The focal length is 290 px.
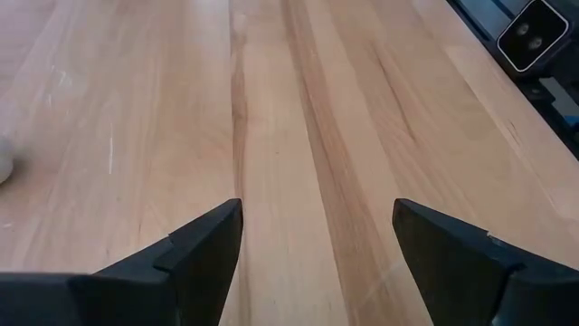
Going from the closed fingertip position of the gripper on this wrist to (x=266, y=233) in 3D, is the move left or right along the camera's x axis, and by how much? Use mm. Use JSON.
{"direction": "left", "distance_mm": 23}

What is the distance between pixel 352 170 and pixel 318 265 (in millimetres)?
61

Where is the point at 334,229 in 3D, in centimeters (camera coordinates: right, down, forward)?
(2.2, 3.3, 15.3)

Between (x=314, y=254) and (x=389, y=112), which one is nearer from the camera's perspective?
(x=314, y=254)

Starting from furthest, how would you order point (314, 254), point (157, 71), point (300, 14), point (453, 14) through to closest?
1. point (453, 14)
2. point (300, 14)
3. point (157, 71)
4. point (314, 254)

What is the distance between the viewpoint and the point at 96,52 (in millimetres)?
211

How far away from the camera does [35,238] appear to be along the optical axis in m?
0.14

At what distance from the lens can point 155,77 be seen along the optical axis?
0.20 metres

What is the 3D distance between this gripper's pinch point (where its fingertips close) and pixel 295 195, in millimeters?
54

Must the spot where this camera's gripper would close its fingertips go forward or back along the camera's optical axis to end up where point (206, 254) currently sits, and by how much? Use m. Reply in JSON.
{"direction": "back", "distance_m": 0.037}

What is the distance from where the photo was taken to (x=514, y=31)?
0.778 ft

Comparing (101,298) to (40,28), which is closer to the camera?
(101,298)

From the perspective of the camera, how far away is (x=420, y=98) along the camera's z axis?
220 mm

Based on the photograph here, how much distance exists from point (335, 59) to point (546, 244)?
184mm

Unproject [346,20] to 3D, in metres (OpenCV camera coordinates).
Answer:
(0.051, -0.136, 0.272)

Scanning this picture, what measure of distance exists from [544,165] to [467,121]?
55 mm

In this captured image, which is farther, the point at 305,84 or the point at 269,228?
the point at 305,84

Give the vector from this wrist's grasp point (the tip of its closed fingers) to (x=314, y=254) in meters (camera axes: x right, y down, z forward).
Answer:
(0.001, 0.025, 0.035)

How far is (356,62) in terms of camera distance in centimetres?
23.8

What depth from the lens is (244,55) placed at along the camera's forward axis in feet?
0.74

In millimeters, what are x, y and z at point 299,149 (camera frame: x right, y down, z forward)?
(5, -10, 181)

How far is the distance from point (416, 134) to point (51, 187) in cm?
21.7

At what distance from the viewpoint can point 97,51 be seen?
21.2 centimetres

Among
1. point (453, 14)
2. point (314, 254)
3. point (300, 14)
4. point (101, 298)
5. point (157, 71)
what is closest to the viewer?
point (101, 298)

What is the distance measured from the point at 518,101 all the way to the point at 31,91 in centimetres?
34.9

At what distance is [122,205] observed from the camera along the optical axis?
149mm

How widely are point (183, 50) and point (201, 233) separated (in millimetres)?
190
